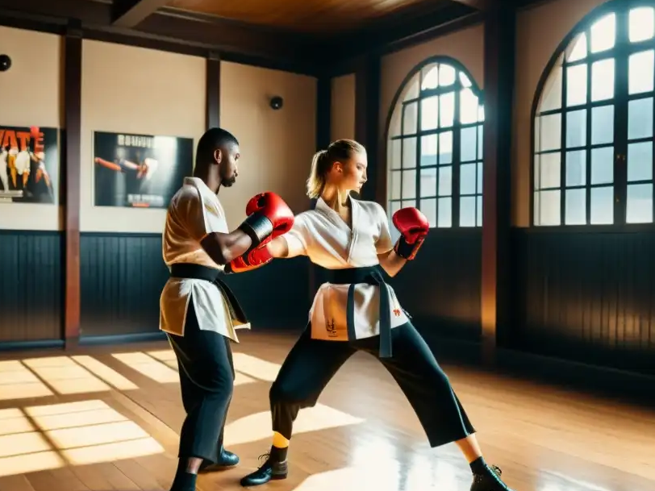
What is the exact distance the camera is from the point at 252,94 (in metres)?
7.69

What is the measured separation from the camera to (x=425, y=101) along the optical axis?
7009 mm

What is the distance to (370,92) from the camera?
7475mm

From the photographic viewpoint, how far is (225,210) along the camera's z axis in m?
7.62

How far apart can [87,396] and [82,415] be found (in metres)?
0.53

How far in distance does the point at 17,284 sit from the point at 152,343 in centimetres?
131

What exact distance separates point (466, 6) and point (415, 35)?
0.73 metres

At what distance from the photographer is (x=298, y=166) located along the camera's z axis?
805 cm

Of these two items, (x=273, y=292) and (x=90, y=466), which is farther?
(x=273, y=292)

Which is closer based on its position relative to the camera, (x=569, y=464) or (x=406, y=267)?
(x=569, y=464)

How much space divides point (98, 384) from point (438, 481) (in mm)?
2829

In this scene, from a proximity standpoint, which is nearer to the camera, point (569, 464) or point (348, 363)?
point (569, 464)

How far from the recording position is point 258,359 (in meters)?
5.87

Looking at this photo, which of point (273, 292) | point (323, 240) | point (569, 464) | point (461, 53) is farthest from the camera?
point (273, 292)

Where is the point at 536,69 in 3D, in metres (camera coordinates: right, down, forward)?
(1.67, -1.40, 5.85)

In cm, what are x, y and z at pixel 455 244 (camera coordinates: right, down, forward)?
(116, -1, 663)

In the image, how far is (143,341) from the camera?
22.9 ft

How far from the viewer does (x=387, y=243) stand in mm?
2828

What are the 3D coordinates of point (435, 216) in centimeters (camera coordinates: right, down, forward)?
(102, -27, 691)

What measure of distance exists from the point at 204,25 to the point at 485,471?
5669 millimetres

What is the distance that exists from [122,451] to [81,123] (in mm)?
4088

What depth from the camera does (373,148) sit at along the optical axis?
7.48 m

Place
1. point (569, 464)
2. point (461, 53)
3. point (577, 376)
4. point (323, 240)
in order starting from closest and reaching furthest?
point (323, 240)
point (569, 464)
point (577, 376)
point (461, 53)
